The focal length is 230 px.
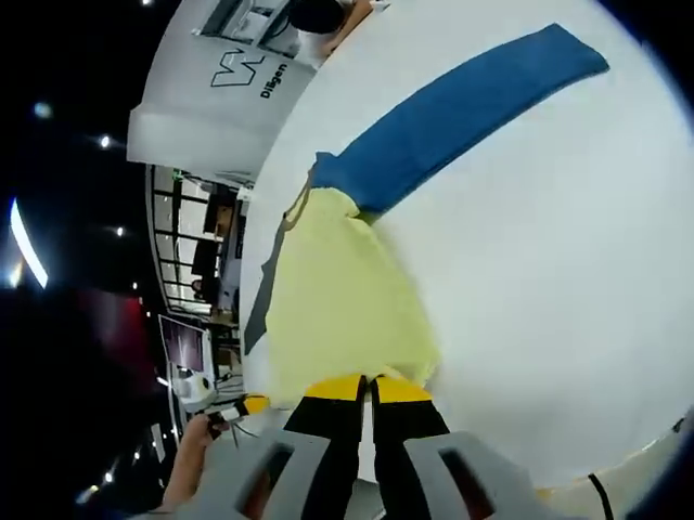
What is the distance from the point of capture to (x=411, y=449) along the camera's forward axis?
0.163 feet
